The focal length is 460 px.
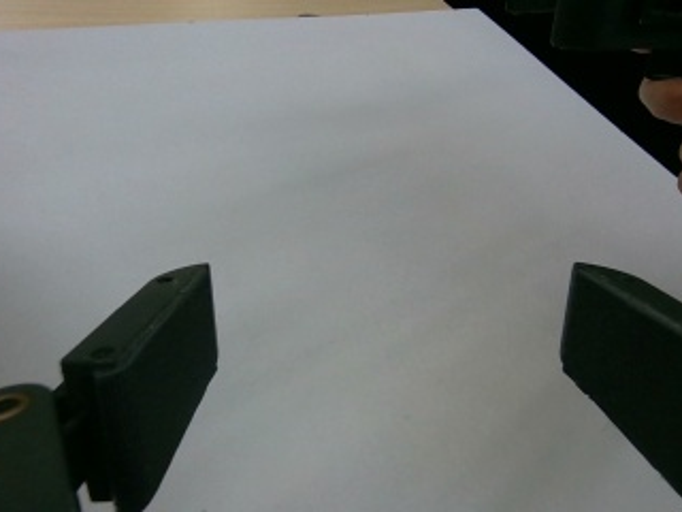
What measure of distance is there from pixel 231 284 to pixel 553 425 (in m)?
0.203

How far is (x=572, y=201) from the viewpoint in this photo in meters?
0.413

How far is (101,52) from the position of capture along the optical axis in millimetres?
339

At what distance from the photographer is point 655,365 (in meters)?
0.077

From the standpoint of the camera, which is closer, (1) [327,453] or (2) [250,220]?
(1) [327,453]

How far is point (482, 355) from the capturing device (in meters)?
0.281

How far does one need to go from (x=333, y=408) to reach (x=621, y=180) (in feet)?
1.328

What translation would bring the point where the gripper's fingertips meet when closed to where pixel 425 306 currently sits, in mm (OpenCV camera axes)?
(40, 25, 178)

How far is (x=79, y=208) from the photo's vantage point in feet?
0.848

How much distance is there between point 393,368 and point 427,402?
26 mm

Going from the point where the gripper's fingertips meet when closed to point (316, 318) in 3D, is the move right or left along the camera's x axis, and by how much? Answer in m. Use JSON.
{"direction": "left", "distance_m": 0.027}

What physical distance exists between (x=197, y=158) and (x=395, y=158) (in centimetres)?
15.3

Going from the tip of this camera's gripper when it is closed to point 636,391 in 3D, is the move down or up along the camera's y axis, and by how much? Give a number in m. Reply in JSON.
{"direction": "down", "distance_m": 0.018}

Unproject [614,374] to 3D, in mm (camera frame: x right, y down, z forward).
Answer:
(52, 22, 86)

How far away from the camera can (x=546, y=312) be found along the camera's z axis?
1.048 feet

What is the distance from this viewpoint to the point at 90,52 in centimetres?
33.6

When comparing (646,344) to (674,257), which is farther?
(674,257)

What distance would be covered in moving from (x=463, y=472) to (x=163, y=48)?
36.5 centimetres

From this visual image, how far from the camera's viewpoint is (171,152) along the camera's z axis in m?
0.303

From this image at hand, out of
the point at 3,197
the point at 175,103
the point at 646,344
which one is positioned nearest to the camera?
the point at 646,344

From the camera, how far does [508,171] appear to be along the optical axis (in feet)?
1.347

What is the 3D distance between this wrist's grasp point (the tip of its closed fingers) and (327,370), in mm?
144

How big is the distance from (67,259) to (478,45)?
0.509m

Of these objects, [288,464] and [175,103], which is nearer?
[288,464]

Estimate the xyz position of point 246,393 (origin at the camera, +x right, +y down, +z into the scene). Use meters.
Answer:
(-0.046, 0.067, 0.225)

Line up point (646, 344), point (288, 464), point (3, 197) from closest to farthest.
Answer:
point (646, 344), point (288, 464), point (3, 197)

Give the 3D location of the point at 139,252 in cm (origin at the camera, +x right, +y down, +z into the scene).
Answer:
(-10.9, -0.2, 25.3)
